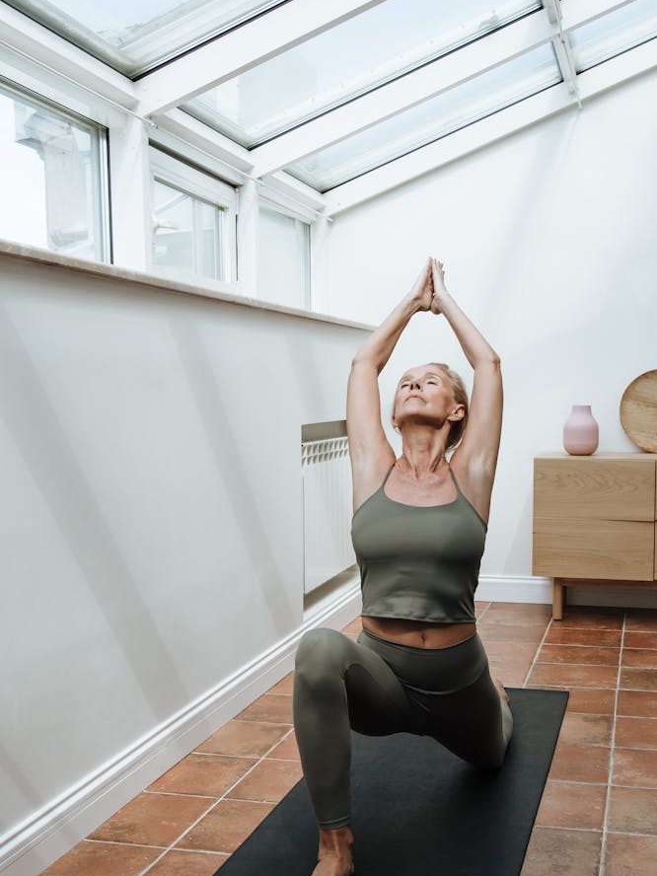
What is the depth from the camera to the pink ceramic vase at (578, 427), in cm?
459.4
